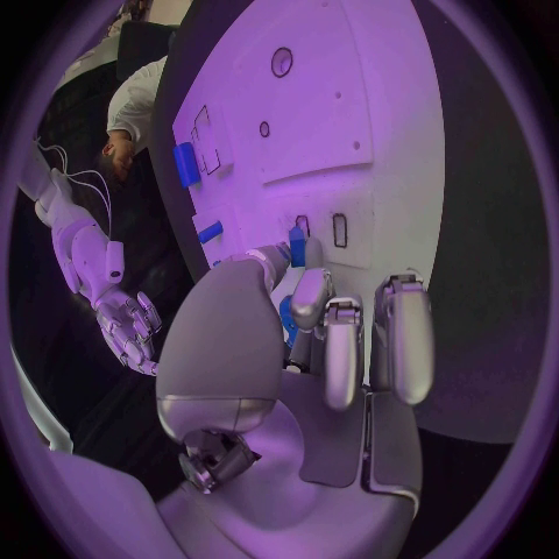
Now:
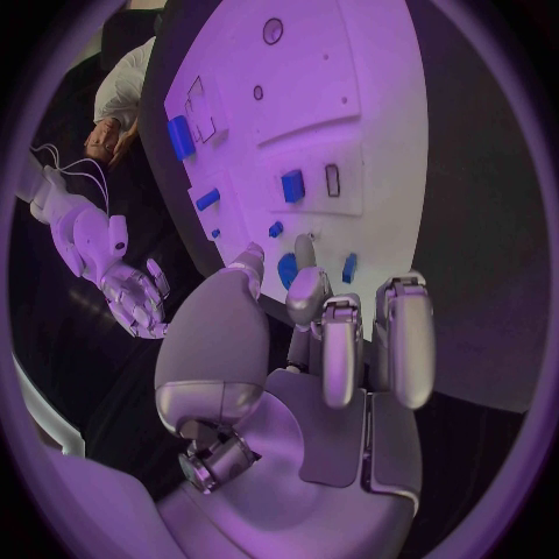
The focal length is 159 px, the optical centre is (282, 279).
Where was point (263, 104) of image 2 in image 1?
[270, 141]
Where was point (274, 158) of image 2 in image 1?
[279, 200]
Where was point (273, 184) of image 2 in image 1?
[277, 226]
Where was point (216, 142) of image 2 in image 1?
[221, 175]
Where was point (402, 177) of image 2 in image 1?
[413, 230]
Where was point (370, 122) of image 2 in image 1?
[383, 170]
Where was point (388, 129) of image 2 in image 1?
[401, 179]
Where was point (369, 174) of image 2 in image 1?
[379, 225]
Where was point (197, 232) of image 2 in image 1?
[199, 259]
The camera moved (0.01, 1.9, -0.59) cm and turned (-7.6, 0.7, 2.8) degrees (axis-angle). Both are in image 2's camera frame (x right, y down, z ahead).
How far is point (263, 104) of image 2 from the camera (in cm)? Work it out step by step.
In image 1: (270, 141)
Lens distortion: too large to triangulate
Depth by eye: about 11.6 cm
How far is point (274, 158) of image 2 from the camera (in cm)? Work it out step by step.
In image 1: (279, 200)
Lens distortion: too large to triangulate
Depth by eye: about 15.1 cm
